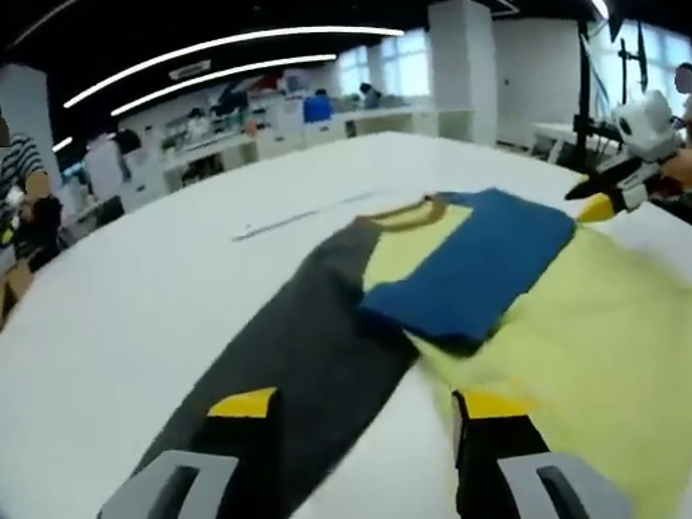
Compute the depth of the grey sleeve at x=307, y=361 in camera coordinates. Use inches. 7.6 in
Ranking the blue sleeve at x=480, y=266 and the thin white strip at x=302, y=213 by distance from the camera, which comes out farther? the thin white strip
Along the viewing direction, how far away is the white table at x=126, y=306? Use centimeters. 29.3 cm
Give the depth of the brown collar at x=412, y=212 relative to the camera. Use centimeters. 37.2 cm
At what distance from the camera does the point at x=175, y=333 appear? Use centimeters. 23.8 cm
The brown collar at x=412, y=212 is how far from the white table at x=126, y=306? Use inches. 16.1 in
